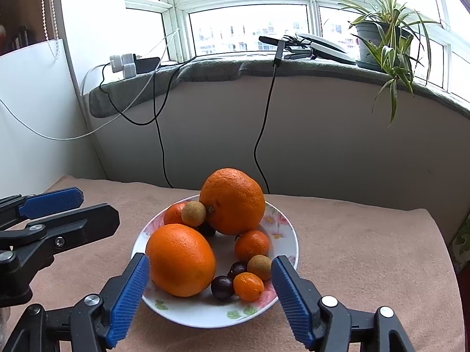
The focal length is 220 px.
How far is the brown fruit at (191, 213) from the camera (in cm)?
22.9
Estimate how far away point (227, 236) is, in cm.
26.4
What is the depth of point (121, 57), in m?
0.428
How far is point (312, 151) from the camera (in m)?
0.385
